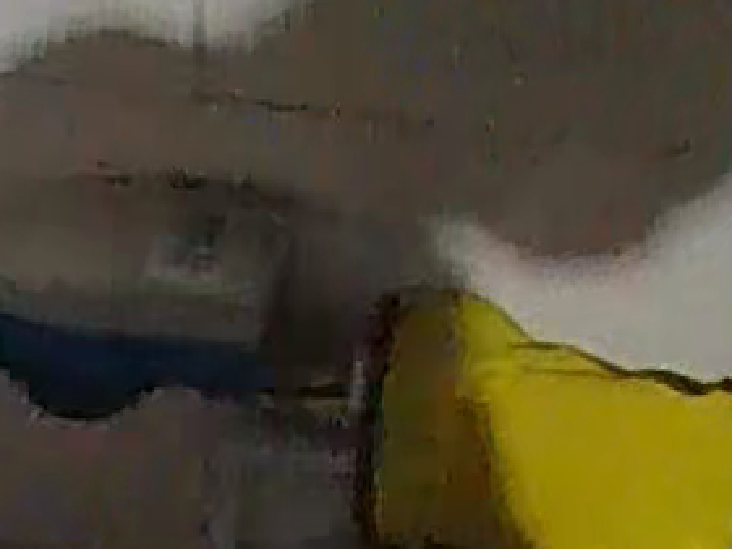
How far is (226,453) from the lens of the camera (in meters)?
0.869

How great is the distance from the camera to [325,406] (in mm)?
847

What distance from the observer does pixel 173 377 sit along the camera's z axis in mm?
843

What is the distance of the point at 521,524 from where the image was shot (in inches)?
33.20

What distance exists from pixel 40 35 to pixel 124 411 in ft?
0.724

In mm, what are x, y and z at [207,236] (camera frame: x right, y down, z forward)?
(-77, -18, 782)

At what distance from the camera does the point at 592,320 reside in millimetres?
814

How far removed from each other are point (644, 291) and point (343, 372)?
165 millimetres

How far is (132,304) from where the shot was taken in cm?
82.1

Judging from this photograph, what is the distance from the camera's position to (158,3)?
2.476ft

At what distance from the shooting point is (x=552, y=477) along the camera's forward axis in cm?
83.5

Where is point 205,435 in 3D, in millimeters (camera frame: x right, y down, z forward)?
(-87, 89, 864)

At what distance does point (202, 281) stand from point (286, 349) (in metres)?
0.061

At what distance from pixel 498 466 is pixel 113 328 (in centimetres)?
21.6

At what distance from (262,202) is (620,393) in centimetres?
21.5

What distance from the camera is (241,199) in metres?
0.773

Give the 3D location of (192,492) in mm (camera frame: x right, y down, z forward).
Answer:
(-97, 123, 884)

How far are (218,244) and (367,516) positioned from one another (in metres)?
0.183
